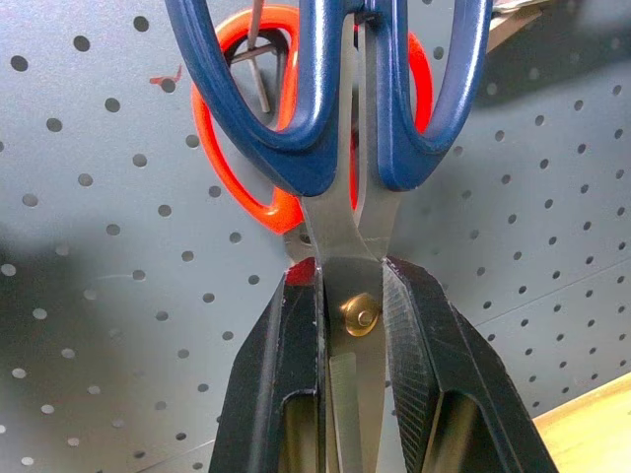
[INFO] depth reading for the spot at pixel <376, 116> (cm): 8.8
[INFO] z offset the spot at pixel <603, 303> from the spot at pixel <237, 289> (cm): 6.9
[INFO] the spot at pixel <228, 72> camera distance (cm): 6.6
